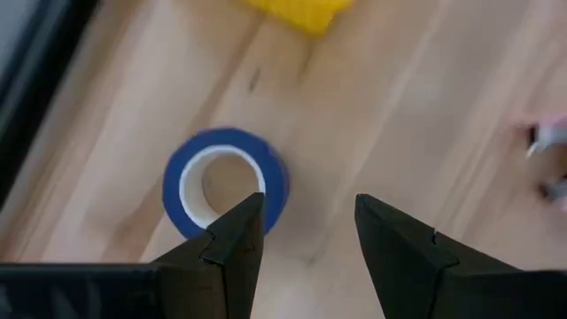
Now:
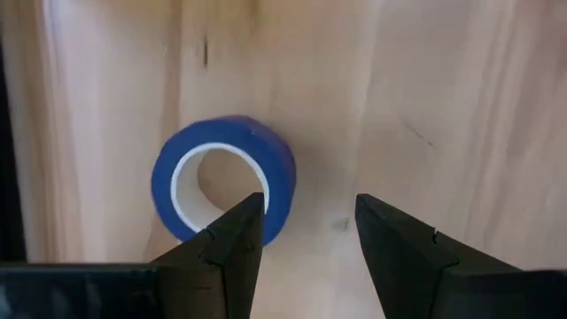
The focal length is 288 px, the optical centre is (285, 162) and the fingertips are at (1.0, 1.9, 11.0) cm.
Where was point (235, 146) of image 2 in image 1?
[242, 150]
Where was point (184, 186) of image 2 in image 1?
[192, 184]
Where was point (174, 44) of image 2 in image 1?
[230, 70]
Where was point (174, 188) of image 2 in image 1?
[183, 184]
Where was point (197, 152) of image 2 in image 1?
[208, 154]
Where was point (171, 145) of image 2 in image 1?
[186, 146]
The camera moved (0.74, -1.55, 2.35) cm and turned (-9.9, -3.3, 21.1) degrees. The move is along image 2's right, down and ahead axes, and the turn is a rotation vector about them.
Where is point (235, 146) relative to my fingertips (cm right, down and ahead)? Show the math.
Same point in image 1: (242, 150)
Lens distortion: small
Without the rotation = (242, 150) rotated by (9.9, 3.3, -21.1) degrees = (247, 114)
Disparity in y = 114 − 146 = -32 px
Pixels from centre = 114 − 162 = -48 px
Depth = (focal length × move down − pixels from centre × move ahead) / disparity = (288 × (-1.55) − (-48) × 2.35) / (-32) = (-446.4 − (-112.8)) / (-32) = -333.6 / (-32) = 10.4 cm
Right of the camera = (x − centre x) × depth / focal length = (235 − 285) × 10.4 / 288 = -1.8 cm
Down from the camera = (y − centre y) × depth / focal length = (146 − 162) × 10.4 / 288 = -0.6 cm
From the fingertips = (right, down, depth) − fingertips = (-1.8, -0.6, 10.4) − (1.0, 1.9, 11.0) = (-2.8, -2.5, -0.6) cm
Between the fingers? no
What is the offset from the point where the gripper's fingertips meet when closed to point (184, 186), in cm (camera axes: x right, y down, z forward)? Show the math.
Same point in image 1: (192, 184)
Lens distortion: small
Without the rotation = (192, 184) rotated by (9.9, 3.3, -21.1) degrees = (215, 164)
Disparity in x = 215 − 184 = 31 px
Pixels from centre = 215 − 285 = -70 px
Depth = (focal length × move right − pixels from centre × move ahead) / disparity = (288 × 0.74 − (-70) × 2.35) / 31 = (213.12 − (-164.5)) / 31 = 377.62 / 31 = 12.2 cm
Right of the camera = (x − centre x) × depth / focal length = (184 − 285) × 12.2 / 288 = -4.3 cm
Down from the camera = (y − centre y) × depth / focal length = (186 − 162) × 12.2 / 288 = 1.0 cm
From the fingertips = (right, down, depth) − fingertips = (-4.3, 1.0, 12.2) − (1.0, 1.9, 11.0) = (-5.3, -0.9, 1.2) cm
Between the fingers? no
